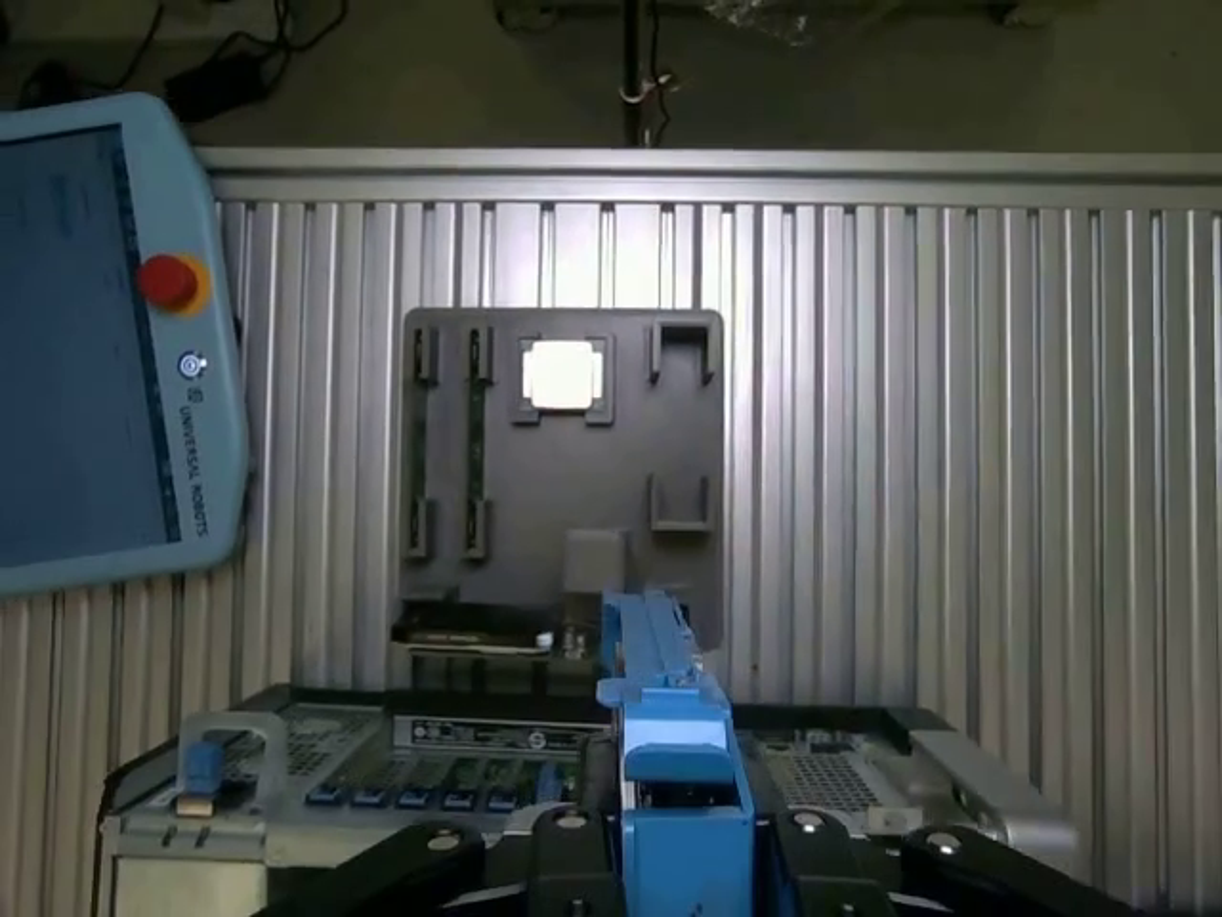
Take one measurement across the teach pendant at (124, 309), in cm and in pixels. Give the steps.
Real size ≈ 29.7 cm
Edges: (124, 94), (124, 577)
Size in pixels = 577 - 94 = 483 px
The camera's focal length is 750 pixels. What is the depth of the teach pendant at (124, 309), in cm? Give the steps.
Depth = focal length · real size / size in pixels = 750 · 29.7 / 483 = 46.1 cm
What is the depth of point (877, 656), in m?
0.478
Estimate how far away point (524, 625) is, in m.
0.421
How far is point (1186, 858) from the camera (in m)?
0.472
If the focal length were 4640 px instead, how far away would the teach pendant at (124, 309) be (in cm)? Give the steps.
Depth = focal length · real size / size in pixels = 4640 · 29.7 / 483 = 285.3 cm
